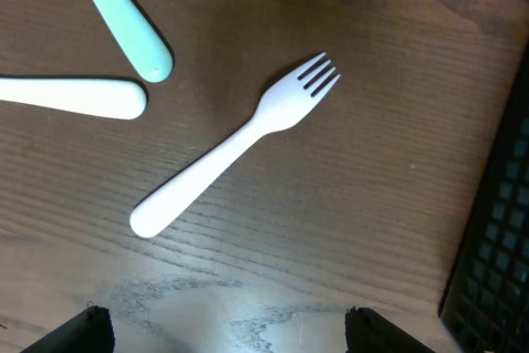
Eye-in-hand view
### How far in front of the tool tip does the black basket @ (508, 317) sit along the tool axis, ignoring sideways offset, in centimetres? Answer in JSON.
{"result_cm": 6.6}

### How far ahead of the fingertips is the fork @ (297, 93), measured along the gripper's pointing direction, in centimetres? Answer in JSON.
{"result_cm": 14.4}

### From the camera's perspective on the wrist, up or down to point at the fork @ (297, 93)? Answer in JSON.
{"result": "up"}

### Could you work out how far sideways the hand has to go to line up with the fork @ (297, 93), in centimetres? Answer in JSON. Count right as positive.
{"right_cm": 4.2}

### Camera view: the black basket left or right of the gripper? Answer in JSON.
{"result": "right"}

